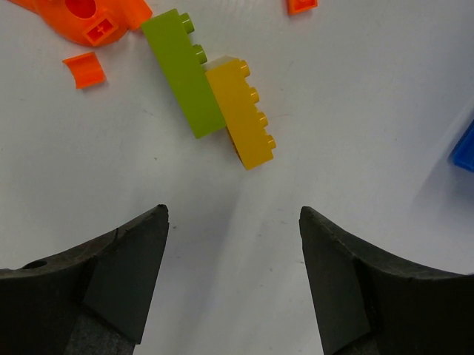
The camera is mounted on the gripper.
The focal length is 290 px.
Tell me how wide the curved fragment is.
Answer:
1.6 centimeters.
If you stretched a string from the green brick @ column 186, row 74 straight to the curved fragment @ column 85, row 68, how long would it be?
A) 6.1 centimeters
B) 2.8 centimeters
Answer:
A
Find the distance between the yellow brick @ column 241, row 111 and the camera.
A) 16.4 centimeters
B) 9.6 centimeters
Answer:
A
